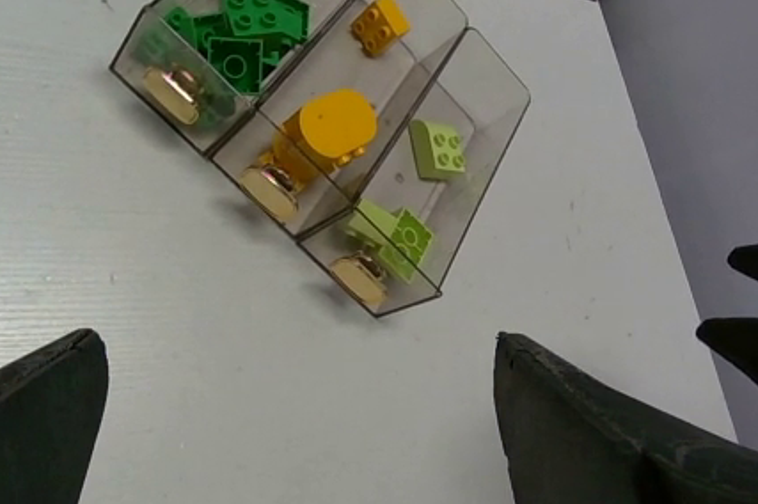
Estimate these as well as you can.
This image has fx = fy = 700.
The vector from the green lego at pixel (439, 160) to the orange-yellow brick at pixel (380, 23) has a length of 11 centimetres.
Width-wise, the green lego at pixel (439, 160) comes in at 4 centimetres.
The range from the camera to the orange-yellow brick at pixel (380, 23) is 53 centimetres.
